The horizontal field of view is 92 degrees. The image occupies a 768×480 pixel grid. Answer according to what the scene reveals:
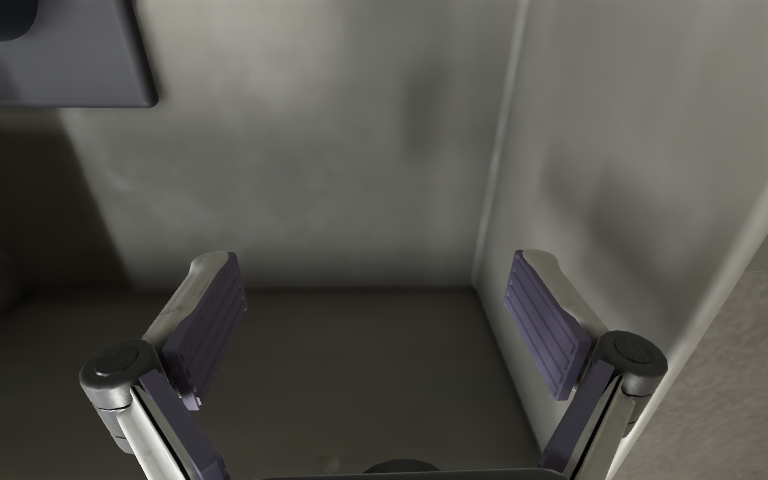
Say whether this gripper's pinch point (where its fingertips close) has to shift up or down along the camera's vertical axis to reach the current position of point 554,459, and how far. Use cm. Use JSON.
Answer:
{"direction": "down", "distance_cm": 2.8}

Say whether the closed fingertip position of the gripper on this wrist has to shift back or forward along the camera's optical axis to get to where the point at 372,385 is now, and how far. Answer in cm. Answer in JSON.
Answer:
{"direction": "forward", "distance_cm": 9.5}

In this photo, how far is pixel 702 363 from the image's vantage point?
170.2 centimetres

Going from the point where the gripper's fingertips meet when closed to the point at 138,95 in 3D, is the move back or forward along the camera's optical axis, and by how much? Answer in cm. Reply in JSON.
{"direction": "forward", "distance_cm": 7.8}

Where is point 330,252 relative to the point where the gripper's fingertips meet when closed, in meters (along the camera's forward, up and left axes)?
(0.156, 0.004, 0.040)

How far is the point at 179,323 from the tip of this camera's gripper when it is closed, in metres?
0.07

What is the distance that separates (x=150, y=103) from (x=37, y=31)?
0.193ft

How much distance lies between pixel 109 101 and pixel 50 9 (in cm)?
4.7

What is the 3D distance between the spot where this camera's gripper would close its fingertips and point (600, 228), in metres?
0.09

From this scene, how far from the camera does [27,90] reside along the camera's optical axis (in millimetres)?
210

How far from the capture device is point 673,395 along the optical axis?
1.82 meters

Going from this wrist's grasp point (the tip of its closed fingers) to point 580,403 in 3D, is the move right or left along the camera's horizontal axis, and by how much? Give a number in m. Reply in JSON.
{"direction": "right", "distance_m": 0.044}

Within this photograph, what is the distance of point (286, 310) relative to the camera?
288mm

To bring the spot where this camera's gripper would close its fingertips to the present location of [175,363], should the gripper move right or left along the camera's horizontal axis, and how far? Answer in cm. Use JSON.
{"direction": "left", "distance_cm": 4.9}

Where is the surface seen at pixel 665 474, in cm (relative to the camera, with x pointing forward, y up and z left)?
(221.6, -139.9, -167.9)

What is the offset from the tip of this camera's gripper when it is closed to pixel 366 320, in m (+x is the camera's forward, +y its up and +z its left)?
(0.144, -0.047, 0.011)

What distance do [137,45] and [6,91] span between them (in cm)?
8.1

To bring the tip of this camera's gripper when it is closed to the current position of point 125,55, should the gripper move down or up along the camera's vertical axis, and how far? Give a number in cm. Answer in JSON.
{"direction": "up", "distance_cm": 11.5}

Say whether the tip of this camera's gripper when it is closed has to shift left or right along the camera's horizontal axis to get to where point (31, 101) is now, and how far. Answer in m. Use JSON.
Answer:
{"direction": "left", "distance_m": 0.200}

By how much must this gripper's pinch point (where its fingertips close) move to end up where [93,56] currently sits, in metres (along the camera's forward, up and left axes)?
(0.067, 0.114, 0.156)
